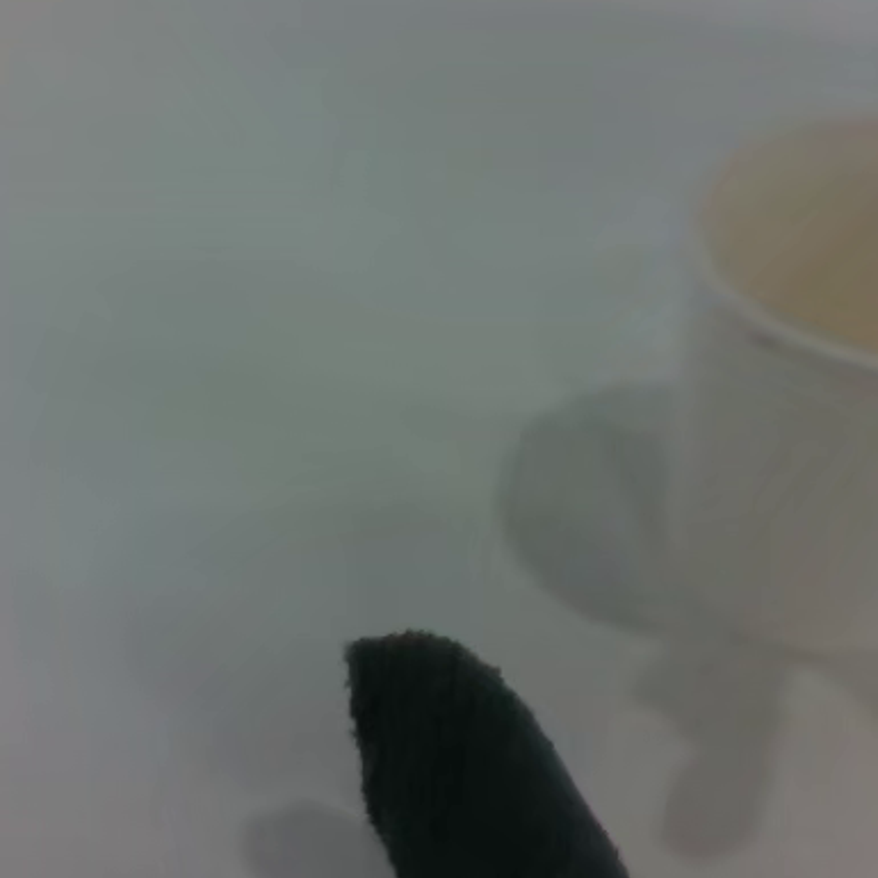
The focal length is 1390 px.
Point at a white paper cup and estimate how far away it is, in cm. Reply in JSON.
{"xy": [856, 409], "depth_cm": 21.2}
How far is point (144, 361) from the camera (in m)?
0.330
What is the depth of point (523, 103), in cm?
40.6
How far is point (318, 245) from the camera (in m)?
0.360
